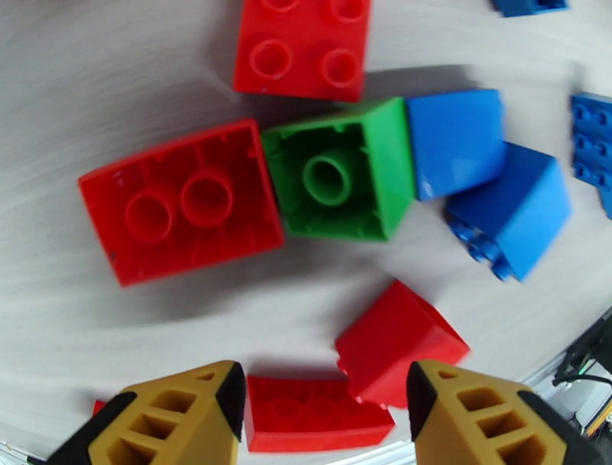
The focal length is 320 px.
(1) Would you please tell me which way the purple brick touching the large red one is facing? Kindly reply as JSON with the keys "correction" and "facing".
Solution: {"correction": "The brick touching the large red one is green, not purple", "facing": "its hollow underside is towards the camera"}
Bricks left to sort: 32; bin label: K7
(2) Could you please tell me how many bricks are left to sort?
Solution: 32 bricks
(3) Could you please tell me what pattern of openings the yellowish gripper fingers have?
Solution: Rows of slot-like cutouts
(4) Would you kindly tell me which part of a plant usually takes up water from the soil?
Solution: The roots
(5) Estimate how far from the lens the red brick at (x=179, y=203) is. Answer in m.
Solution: It's about 0.073 metres away.
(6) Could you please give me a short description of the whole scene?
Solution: Several toy building bricks in red, blue and green are scattered over a pale grey surface, lying at different angles. Two yellowish gripper fingers with black edges reach in from the bottom of the view.
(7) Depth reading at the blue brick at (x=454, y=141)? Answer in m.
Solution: It's about 0.089 metres away.
